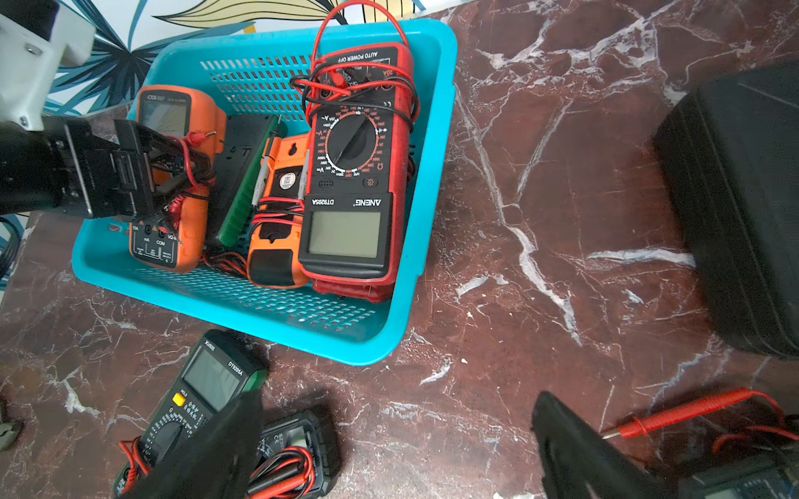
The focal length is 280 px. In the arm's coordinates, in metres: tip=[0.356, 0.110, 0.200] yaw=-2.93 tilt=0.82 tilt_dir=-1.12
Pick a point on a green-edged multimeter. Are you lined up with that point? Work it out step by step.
Green-edged multimeter: pixel (223, 371)
Spot straight below the gripper: (442, 368)
Error right in the picture: about -0.227 m
Error up in the picture: about -0.008 m
Picture right, in the arm's axes = (cos(yaw), sin(yaw)) = (cos(-2.93), sin(-2.93)) = (-0.978, -0.210)
Picture up, in the arm's axes = (-sin(yaw), cos(yaw)) = (0.210, -0.978)
Move = error right * picture right + error up * picture up = -0.227 * (-0.978, -0.210) + (-0.008) * (0.210, -0.978) = (0.220, 0.055) m
Goal = tip + move = (0.356, 0.110) + (0.220, 0.055) = (0.576, 0.165) m
Length of the move = sqrt(0.220^2 + 0.055^2) = 0.227 m
Lined up (within 0.02 m)? 0.227 >= 0.02, so no
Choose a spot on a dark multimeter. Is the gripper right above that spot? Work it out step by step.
Dark multimeter: pixel (351, 241)
Spot straight below the gripper: (442, 368)
Error right in the picture: about -0.059 m
Error up in the picture: about 0.090 m
Picture right, in the arm's axes = (cos(yaw), sin(yaw)) = (cos(-2.93), sin(-2.93)) = (-0.978, -0.210)
Picture up, in the arm's axes = (-sin(yaw), cos(yaw)) = (0.210, -0.978)
Move = error right * picture right + error up * picture up = -0.059 * (-0.978, -0.210) + 0.090 * (0.210, -0.978) = (0.077, -0.076) m
Goal = tip + move = (0.356, 0.110) + (0.077, -0.076) = (0.433, 0.034) m
Length of the move = sqrt(0.077^2 + (-0.076)^2) = 0.108 m
Lined up (within 0.02 m)? 0.108 >= 0.02, so no
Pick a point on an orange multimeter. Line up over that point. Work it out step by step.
Orange multimeter: pixel (273, 264)
Spot straight below the gripper: (442, 368)
Error right in the picture: about -0.162 m
Error up in the picture: about 0.091 m
Picture right, in the arm's axes = (cos(yaw), sin(yaw)) = (cos(-2.93), sin(-2.93)) = (-0.978, -0.210)
Picture up, in the arm's axes = (-sin(yaw), cos(yaw)) = (0.210, -0.978)
Move = error right * picture right + error up * picture up = -0.162 * (-0.978, -0.210) + 0.091 * (0.210, -0.978) = (0.178, -0.055) m
Goal = tip + move = (0.356, 0.110) + (0.178, -0.055) = (0.534, 0.055) m
Length of the move = sqrt(0.178^2 + (-0.055)^2) = 0.186 m
Lined up before the move (within 0.02 m)? 0.186 >= 0.02, so no
